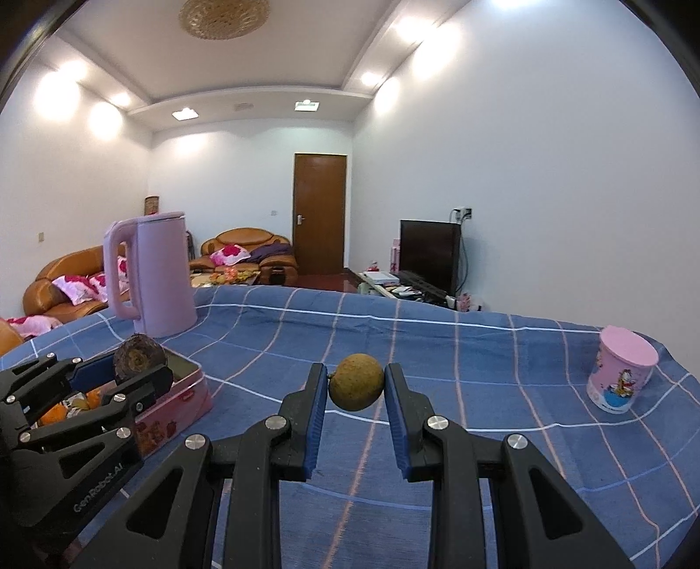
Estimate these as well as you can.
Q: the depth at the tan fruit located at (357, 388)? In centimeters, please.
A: 10.9 centimeters.
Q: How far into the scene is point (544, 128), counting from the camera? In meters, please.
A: 0.830 meters.
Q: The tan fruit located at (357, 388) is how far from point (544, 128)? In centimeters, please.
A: 143.7 centimeters.
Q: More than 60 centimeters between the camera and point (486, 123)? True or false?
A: True.
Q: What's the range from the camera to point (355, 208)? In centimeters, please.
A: 400.4 centimeters.
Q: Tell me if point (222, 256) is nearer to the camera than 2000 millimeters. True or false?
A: False.
